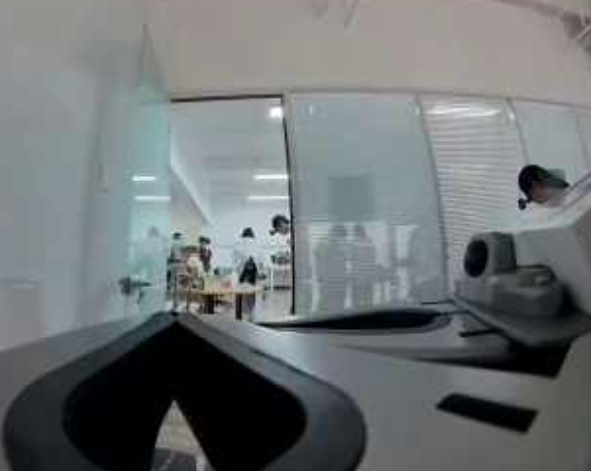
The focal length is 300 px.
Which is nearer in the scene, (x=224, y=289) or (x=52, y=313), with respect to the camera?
(x=52, y=313)

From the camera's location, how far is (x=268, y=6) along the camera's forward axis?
2097 millimetres

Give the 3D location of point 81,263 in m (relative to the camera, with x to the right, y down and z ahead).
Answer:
(-0.703, 0.131, 0.840)

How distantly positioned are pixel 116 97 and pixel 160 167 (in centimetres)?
65.3

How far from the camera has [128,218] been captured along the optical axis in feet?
3.966

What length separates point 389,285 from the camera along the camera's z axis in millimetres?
2228

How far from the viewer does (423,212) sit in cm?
230.4

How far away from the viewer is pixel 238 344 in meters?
0.092

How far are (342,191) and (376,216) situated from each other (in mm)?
296

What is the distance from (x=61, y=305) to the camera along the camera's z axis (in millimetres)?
727

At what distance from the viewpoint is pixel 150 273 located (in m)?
1.429

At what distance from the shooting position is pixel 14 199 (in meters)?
0.488

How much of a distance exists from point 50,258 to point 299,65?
7.120 feet

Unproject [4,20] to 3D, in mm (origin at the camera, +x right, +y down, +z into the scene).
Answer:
(-626, -489, 333)

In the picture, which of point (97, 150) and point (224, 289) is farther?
point (224, 289)

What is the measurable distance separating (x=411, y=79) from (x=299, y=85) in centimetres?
96.2

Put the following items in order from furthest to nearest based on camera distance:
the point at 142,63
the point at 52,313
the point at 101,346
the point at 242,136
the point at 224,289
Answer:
1. the point at 224,289
2. the point at 242,136
3. the point at 142,63
4. the point at 52,313
5. the point at 101,346

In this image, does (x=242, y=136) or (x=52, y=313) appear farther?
(x=242, y=136)

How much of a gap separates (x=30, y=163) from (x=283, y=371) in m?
0.822

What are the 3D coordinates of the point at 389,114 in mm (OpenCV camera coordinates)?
(768, -883, 2289)

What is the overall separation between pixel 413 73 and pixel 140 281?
253.9 centimetres

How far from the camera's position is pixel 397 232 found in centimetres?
225.3

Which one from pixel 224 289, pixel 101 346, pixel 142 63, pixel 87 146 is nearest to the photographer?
pixel 101 346
